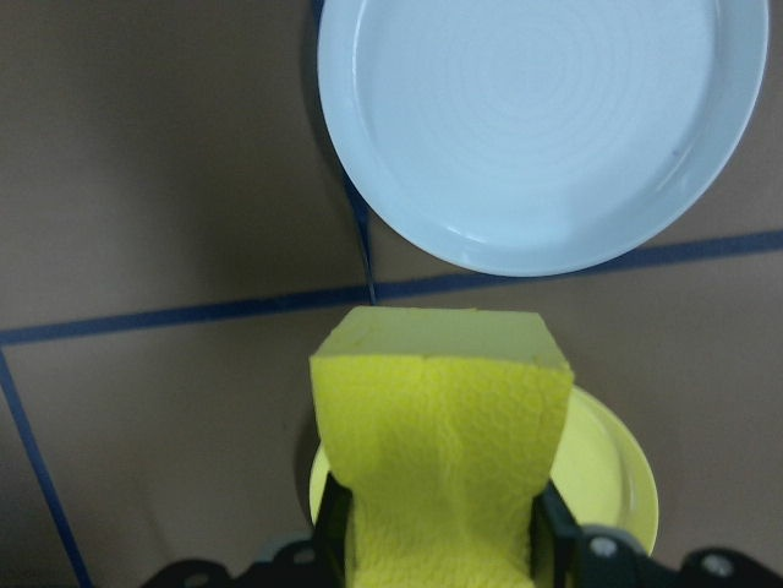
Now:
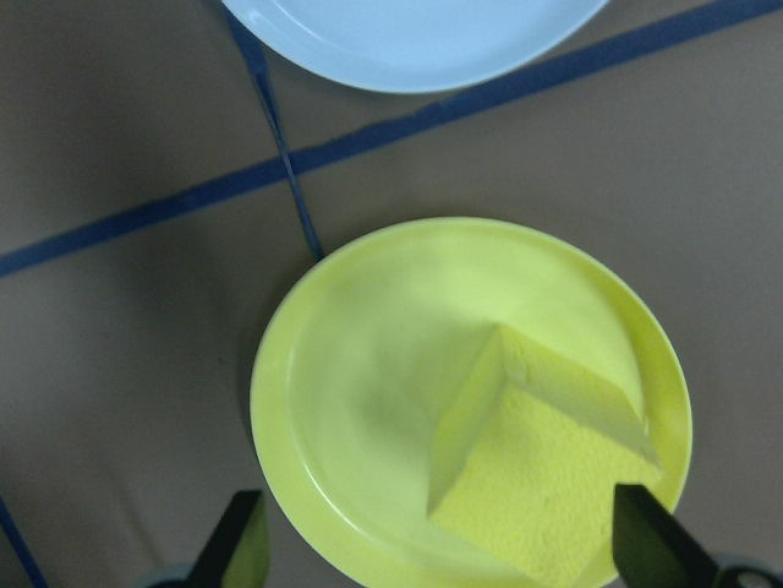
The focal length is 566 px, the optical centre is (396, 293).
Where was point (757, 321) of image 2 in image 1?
[709, 407]
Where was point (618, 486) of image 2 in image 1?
on the gripper
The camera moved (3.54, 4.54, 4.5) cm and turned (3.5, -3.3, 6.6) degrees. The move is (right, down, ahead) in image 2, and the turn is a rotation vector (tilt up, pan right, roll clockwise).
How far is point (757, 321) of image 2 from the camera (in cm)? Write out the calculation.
Match in image 1: (709, 407)
Lens distortion: small
Corrected for the turn = (709, 407) rotated by (-3.5, 3.3, -6.6) degrees = (771, 407)
Parallax in y = 407 - 321 = 86 px
Pixels from centre = 407 - 293 = 114 px
Depth = (focal length * move down - pixels from centre * move ahead) / parallax = (566 * 4.54 - 114 * 4.5) / 86 = (2569.64 - 513) / 86 = 2056.64 / 86 = 23.9 cm
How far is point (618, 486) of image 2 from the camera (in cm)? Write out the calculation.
Match in image 1: it moves with the camera, so can't triangulate
Depth ~ 14.3 cm
